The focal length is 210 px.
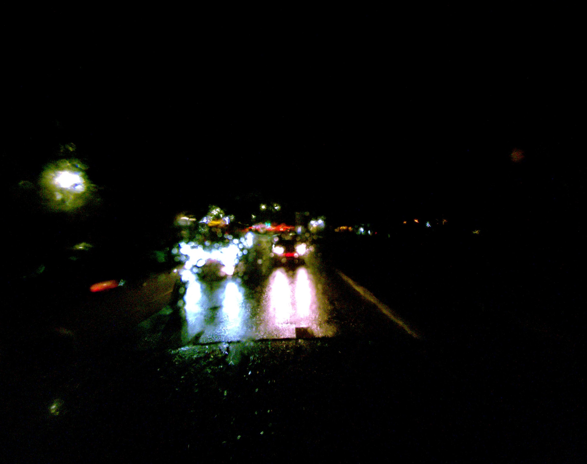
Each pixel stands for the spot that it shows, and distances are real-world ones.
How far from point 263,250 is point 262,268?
8657 mm

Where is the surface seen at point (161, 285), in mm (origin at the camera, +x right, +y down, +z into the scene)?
(-2420, 924, 3734)

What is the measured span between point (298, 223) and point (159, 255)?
38.0 metres

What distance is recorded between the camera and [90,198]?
12.2 m

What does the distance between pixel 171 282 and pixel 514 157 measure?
588 centimetres

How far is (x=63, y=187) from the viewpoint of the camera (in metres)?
10.7

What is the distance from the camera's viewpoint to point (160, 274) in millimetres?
3793

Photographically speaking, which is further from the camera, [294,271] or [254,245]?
[254,245]

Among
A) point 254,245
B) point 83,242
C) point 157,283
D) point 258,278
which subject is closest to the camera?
point 157,283

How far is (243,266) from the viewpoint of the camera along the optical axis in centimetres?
1029

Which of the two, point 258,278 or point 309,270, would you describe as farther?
point 309,270

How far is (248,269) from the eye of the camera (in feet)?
31.5

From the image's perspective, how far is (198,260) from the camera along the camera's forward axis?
8011mm

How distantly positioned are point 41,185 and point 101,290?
12108 millimetres

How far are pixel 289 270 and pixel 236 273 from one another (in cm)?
279

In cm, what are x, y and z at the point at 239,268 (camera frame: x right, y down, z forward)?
(-254, 157, 953)

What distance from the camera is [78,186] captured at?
11.5 m

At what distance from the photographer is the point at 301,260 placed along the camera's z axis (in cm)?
1027

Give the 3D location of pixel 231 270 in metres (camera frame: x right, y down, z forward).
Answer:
(-2.58, 1.46, 8.36)

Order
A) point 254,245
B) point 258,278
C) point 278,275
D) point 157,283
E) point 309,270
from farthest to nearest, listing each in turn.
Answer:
1. point 254,245
2. point 309,270
3. point 278,275
4. point 258,278
5. point 157,283

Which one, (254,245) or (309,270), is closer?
(309,270)

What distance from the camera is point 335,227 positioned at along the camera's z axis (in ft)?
243

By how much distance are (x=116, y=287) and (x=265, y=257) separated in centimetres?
1101
